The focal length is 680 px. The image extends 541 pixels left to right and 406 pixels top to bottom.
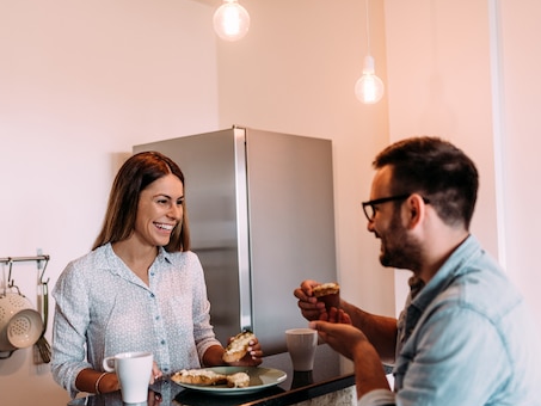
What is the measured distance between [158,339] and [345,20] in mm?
1939

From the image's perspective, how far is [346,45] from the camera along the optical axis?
3169 millimetres

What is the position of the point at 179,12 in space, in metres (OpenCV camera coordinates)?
(-0.48, -1.00, 3.56)

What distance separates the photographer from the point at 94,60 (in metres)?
3.12

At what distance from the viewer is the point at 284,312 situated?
9.49ft

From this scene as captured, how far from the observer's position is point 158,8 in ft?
11.3

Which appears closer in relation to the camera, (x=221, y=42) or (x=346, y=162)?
(x=346, y=162)

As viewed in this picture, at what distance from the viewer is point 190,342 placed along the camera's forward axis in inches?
74.7

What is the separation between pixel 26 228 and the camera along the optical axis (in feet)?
9.11

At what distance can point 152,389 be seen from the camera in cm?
149

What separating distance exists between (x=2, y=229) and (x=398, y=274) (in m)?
1.62

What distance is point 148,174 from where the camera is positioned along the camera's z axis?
184 cm

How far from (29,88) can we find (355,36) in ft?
4.83

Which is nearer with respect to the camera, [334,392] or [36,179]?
[334,392]

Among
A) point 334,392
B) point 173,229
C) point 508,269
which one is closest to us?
point 334,392

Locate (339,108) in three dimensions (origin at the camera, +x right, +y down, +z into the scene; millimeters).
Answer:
(325, -446, 3188)

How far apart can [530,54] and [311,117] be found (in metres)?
1.10

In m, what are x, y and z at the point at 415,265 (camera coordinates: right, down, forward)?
(0.26, 0.12, 1.25)

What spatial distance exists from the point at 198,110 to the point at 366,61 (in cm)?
131

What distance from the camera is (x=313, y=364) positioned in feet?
5.66

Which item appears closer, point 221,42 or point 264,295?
point 264,295

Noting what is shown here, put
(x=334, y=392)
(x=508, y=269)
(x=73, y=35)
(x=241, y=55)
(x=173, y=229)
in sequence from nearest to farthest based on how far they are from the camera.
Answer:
1. (x=334, y=392)
2. (x=173, y=229)
3. (x=508, y=269)
4. (x=73, y=35)
5. (x=241, y=55)

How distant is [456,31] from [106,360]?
1.91 metres
